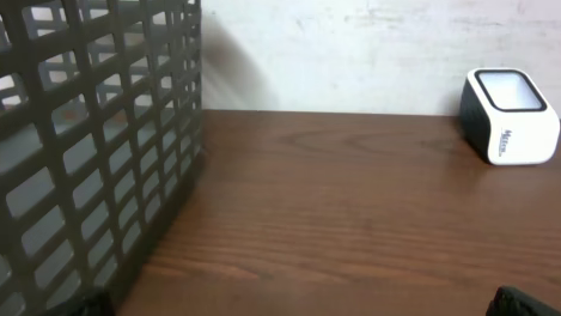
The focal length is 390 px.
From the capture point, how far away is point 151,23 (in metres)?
0.271

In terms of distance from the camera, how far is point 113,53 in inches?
9.18

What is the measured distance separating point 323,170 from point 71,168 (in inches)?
11.61

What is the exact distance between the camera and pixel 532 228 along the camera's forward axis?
37.1 cm

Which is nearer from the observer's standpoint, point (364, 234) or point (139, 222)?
point (139, 222)

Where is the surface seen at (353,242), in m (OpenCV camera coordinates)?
(0.067, 0.078, 0.352)

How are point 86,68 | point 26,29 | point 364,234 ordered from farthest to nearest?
1. point 364,234
2. point 86,68
3. point 26,29

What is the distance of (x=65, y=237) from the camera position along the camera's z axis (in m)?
0.208

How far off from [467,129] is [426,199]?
161 mm

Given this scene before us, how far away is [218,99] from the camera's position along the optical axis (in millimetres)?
599

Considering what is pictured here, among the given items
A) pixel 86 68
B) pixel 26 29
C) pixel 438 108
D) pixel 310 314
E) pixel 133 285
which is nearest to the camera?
pixel 26 29

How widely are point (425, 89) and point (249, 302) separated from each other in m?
0.416

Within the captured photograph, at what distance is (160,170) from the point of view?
0.318 m

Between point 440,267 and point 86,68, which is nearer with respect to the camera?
point 86,68

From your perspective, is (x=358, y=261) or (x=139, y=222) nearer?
(x=139, y=222)

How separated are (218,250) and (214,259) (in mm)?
11

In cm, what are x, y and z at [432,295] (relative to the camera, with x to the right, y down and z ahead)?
(12.1, 10.9, 29.8)

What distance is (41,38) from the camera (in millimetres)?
173

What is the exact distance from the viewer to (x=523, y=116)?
1.422 feet

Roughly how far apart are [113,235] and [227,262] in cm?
10.6

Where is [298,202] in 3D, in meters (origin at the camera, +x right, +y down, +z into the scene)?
(0.019, 0.047, 0.403)

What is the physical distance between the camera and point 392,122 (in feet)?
1.852

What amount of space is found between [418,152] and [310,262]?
239 mm
